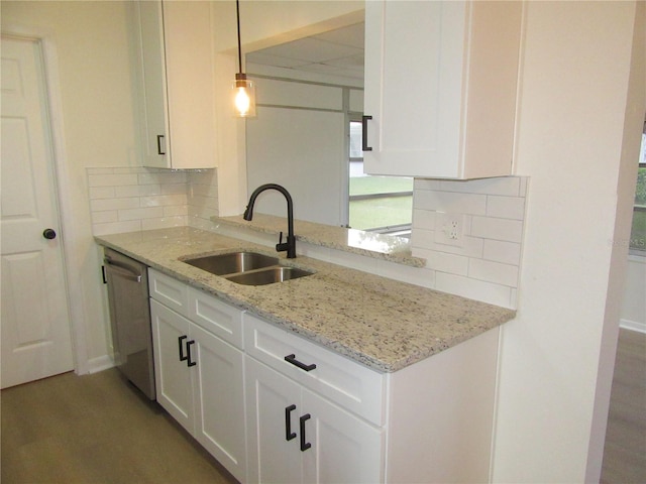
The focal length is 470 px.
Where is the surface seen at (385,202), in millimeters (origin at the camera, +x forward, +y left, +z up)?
(5984, -797, 512)

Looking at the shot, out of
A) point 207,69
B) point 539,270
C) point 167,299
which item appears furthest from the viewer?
point 207,69

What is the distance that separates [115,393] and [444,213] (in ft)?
7.48

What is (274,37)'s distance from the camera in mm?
2418

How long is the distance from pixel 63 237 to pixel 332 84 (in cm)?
308

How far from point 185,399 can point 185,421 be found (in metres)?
0.13

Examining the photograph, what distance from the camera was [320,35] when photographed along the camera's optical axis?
321 cm

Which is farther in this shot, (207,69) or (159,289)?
(207,69)

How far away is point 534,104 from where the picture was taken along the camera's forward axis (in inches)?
60.7

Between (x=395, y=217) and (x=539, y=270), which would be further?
(x=395, y=217)

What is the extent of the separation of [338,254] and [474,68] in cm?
114

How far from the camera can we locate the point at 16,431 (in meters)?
2.46

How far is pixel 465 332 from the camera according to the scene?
1.47m

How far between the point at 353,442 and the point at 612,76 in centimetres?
132

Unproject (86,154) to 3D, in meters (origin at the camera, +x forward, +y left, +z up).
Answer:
(2.94, 1.49, 0.55)

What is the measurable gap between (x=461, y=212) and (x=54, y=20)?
2580mm

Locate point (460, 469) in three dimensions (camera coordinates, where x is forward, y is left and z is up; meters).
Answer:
(1.66, -0.49, -0.81)

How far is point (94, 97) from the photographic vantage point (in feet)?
9.60

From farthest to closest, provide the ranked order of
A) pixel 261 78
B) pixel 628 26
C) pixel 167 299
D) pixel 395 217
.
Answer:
pixel 395 217 > pixel 261 78 > pixel 167 299 > pixel 628 26

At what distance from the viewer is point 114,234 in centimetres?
309

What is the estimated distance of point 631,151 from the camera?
144cm

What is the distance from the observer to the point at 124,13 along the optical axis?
2.95 meters

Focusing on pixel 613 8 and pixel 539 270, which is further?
pixel 539 270
